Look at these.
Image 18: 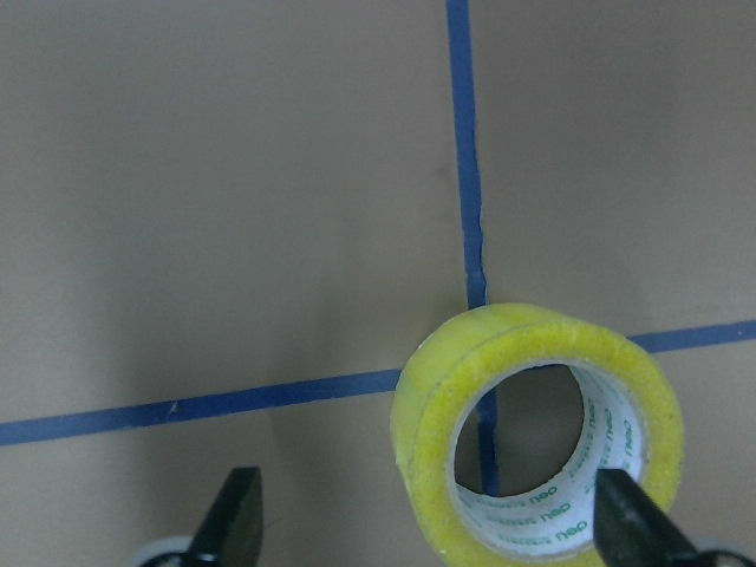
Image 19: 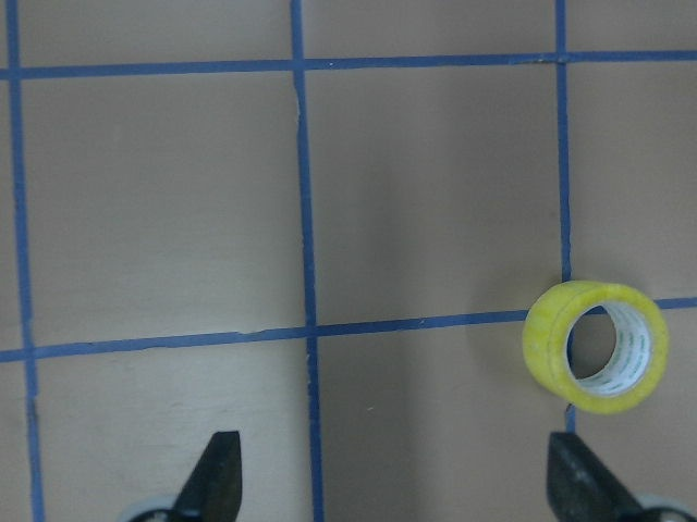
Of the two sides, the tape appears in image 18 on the right.
